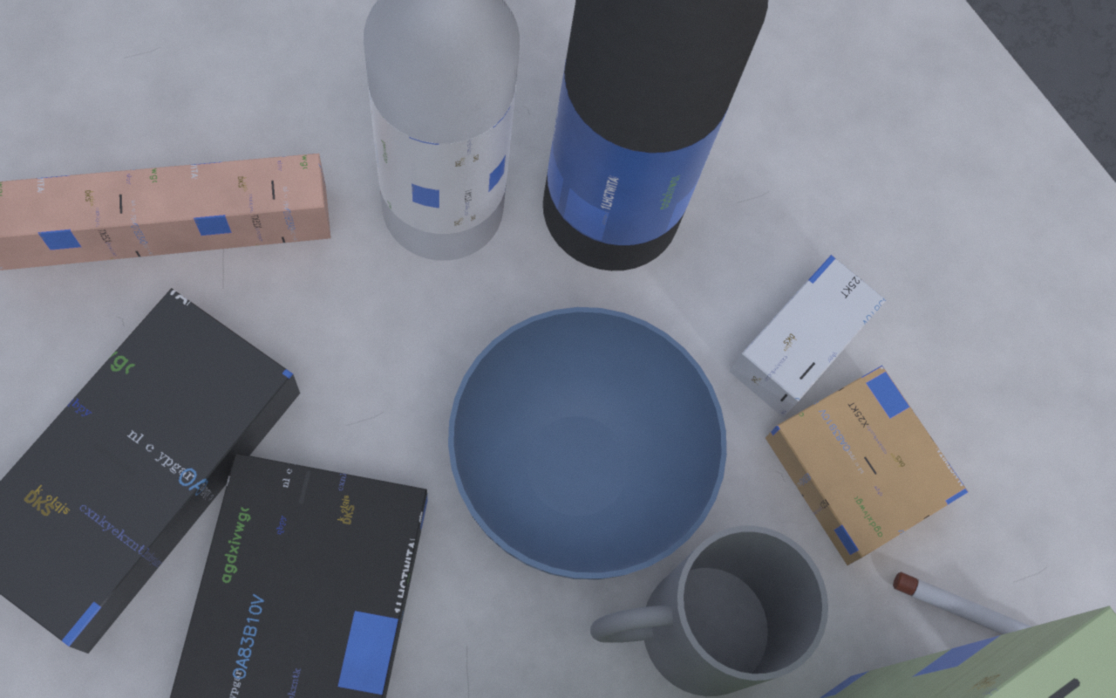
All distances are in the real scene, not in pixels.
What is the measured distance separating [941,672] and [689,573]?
213mm

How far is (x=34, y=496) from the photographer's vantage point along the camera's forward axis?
669mm

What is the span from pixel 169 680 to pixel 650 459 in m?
0.294

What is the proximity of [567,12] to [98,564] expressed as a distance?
0.457 meters

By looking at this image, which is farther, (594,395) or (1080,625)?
(594,395)

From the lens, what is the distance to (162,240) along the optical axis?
741mm

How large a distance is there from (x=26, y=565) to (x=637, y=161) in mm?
381

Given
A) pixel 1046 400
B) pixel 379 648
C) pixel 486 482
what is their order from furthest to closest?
1. pixel 1046 400
2. pixel 486 482
3. pixel 379 648

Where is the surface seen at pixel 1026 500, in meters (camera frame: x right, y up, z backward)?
(0.282, -0.091, -0.756)

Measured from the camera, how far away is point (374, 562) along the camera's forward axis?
68.1cm

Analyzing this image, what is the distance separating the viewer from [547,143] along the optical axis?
807mm

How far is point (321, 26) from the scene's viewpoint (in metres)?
0.822

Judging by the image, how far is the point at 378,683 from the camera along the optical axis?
66.0cm

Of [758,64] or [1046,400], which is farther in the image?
[758,64]

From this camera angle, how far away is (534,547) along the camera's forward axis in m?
0.697

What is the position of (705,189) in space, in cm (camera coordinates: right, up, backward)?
(9.5, 10.2, -80.6)

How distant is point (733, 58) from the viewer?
0.570 meters

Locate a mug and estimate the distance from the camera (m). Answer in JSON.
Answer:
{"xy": [730, 613], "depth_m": 0.714}
